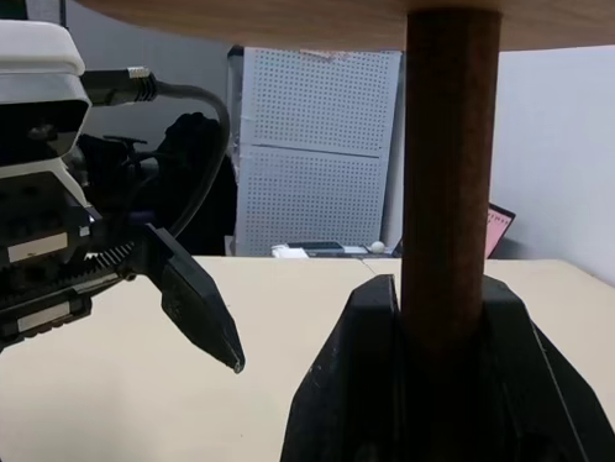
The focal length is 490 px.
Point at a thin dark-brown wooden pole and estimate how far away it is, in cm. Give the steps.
Pixel: (451, 43)
Opposite edges: (403, 273), (480, 275)
Apparent size = sqrt((480 - 403)**2 + (275 - 273)**2) = 77 px
True size ~ 1.1 cm
Depth = focal length * true size / apparent size = 490 * 1.1 / 77 = 7.0 cm
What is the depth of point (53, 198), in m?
0.137
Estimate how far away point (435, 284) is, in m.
0.070
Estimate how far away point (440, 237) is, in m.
0.068
